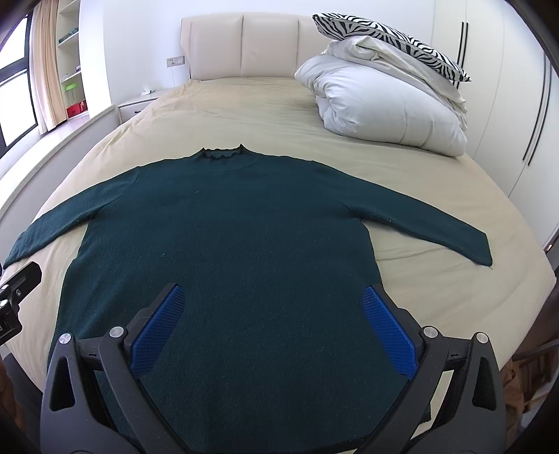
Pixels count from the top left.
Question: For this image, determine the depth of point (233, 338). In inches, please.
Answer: 8.3 in

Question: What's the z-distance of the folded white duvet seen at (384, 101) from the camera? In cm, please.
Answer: 51.1 cm

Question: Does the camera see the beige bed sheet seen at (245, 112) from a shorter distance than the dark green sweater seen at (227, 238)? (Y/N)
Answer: N

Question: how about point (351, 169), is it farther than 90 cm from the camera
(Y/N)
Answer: N

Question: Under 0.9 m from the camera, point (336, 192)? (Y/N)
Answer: Y

